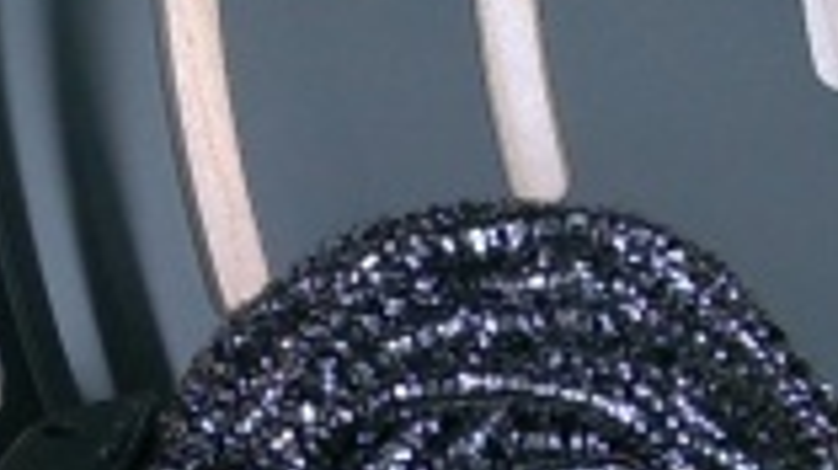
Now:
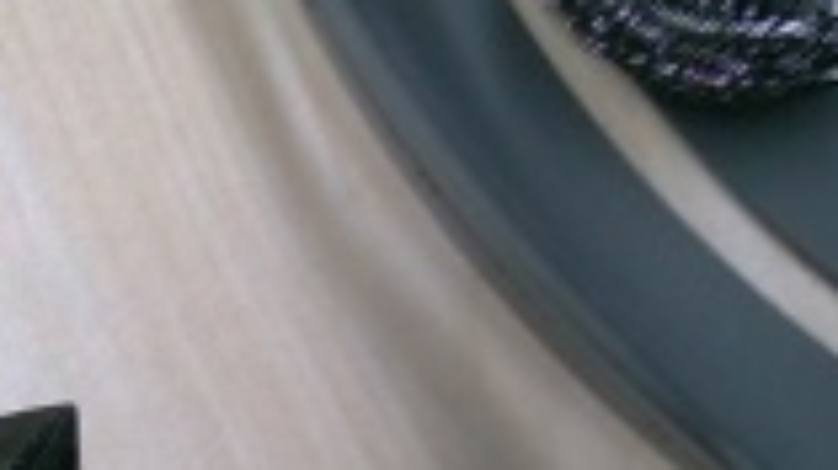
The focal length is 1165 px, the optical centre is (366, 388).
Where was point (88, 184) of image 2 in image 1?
out of view
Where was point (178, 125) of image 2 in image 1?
out of view
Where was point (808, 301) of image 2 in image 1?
out of view
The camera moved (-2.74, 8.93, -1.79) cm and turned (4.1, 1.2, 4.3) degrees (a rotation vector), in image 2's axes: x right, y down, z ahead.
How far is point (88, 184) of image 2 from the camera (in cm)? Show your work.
Same point in image 1: out of view, so can't triangulate
Estimated depth ≈ 17.2 cm
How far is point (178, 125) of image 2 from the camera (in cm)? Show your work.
Same point in image 1: out of view, so can't triangulate
Estimated depth ≈ 17.2 cm
